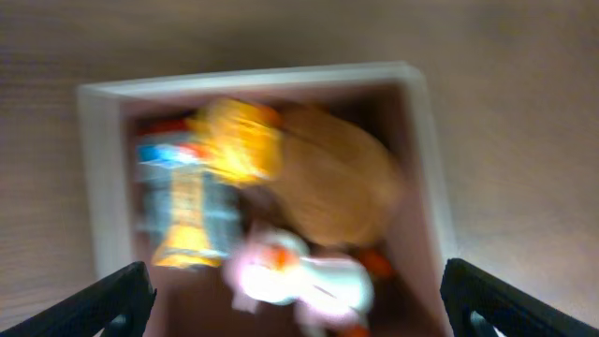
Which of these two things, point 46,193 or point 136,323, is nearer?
point 136,323

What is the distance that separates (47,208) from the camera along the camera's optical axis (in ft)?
0.73

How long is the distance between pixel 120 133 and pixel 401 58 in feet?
0.86

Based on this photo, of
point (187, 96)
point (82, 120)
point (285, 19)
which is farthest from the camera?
point (285, 19)

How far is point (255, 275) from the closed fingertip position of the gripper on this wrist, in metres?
0.12

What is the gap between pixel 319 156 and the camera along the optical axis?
19.3cm

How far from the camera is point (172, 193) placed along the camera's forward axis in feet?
0.57

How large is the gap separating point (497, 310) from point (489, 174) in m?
0.29

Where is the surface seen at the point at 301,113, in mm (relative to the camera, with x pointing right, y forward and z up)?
(1, 205, 37)

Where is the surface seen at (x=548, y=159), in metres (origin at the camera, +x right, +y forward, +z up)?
(0.278, 0.336, 0.011)

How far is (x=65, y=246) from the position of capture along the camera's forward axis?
22.4 centimetres

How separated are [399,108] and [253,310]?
19.3 centimetres

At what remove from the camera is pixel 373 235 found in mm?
214

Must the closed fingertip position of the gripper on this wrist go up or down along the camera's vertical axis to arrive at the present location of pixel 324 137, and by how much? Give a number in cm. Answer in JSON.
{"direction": "up", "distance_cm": 5.4}

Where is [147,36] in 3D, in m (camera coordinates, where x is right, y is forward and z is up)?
(-0.129, 0.254, 0.112)

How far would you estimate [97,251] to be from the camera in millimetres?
229

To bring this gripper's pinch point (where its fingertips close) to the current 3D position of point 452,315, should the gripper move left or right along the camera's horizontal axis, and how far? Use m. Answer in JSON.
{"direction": "right", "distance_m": 0.047}

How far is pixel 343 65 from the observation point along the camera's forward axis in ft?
0.95

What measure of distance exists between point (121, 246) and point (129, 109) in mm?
79

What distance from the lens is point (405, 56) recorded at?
1.014 ft

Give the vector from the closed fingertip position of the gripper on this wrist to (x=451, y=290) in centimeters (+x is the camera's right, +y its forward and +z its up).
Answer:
(4.6, -0.4, -0.3)

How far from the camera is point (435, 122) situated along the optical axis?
0.31m

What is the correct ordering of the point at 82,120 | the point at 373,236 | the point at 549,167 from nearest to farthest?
1. the point at 373,236
2. the point at 82,120
3. the point at 549,167

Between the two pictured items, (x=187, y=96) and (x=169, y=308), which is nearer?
(x=187, y=96)

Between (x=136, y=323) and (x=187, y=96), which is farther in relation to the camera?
(x=187, y=96)

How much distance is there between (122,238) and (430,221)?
19.1 cm

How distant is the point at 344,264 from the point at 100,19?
0.910 ft
